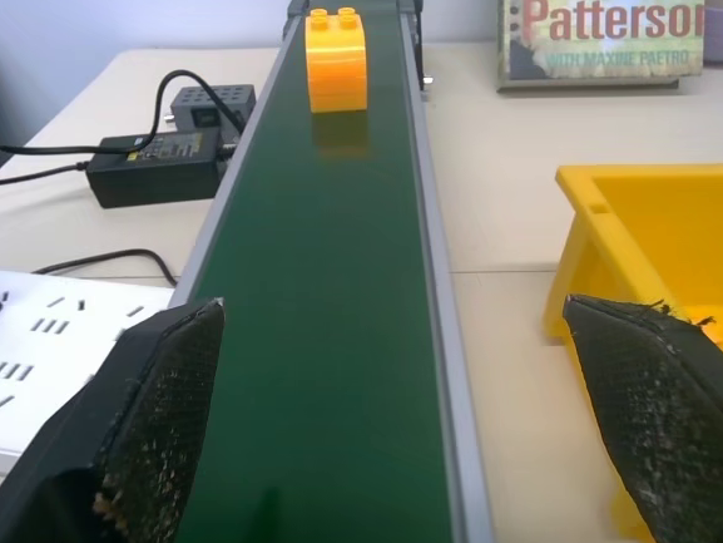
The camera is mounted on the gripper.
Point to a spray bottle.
no spray bottle in view
Does this frame include the block? True or false?
true
Depth estimate for the spot at pixel x=446, y=396, please. Report lengths in cm. A rough figure will do.
approx. 14 cm
